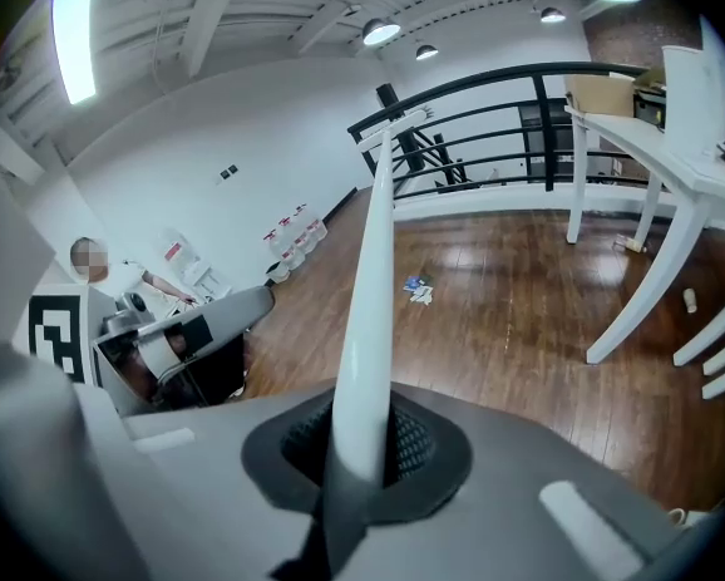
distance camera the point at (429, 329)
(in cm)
Depth: 96.0cm.
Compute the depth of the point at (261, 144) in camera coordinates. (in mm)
Roughly 1916mm.
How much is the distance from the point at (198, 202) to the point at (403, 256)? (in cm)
Somewhere around 218.9cm.
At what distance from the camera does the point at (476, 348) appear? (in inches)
I'd estimate 30.6in.
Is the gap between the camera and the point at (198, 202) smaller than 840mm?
Nope
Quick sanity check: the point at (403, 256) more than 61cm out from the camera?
Yep
